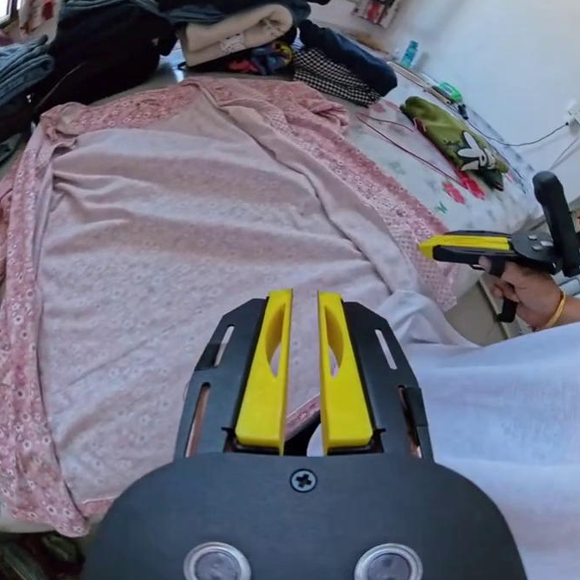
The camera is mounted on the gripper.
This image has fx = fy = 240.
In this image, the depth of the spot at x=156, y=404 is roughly 201 millimetres.
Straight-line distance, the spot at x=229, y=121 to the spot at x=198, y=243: 242 millimetres.
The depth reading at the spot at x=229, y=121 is 355 millimetres.
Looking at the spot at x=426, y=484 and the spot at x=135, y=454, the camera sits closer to the spot at x=426, y=484.
